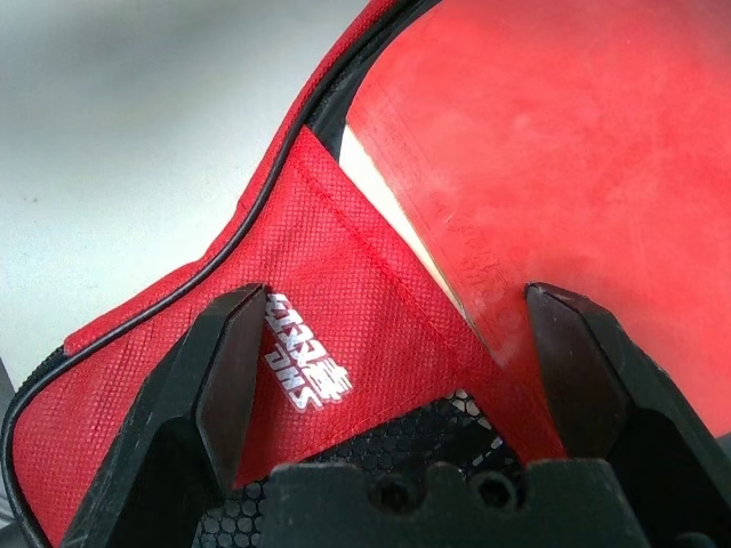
pixel (454, 144) camera range ... 13.8cm
farther from viewpoint pixel (218, 113) vs pixel (136, 482) ... pixel (218, 113)
distance camera to pixel (563, 112) ... 13.5cm
3D dist pixel (218, 113) to pixel (563, 112) ... 11.1cm
real distance pixel (438, 103) to pixel (350, 143) ... 3.0cm
viewer distance to pixel (653, 505) ... 7.6cm
